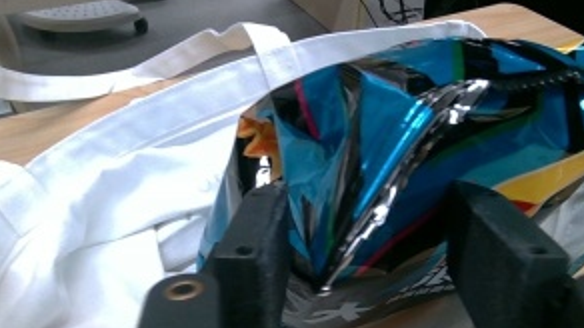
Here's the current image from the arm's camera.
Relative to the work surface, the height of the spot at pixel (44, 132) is zero inches.
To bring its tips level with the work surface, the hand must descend six inches.
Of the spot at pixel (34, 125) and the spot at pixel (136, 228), the spot at pixel (34, 125) is lower.
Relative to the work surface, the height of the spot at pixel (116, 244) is one inch.
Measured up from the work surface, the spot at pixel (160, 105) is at three inches.
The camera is nine inches above the work surface.
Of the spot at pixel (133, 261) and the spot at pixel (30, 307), the spot at pixel (133, 261) is lower.
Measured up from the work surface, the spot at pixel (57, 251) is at two inches.
